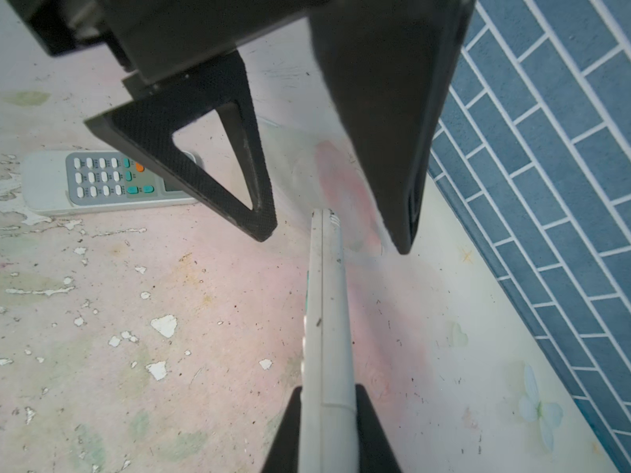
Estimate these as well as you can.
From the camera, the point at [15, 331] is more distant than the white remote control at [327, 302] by 11.1 cm.
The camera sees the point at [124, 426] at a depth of 21.5 cm.
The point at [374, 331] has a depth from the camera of 33.5 cm.
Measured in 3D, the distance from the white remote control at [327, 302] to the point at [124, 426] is 22.9 cm.
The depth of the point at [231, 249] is 29.7 cm.
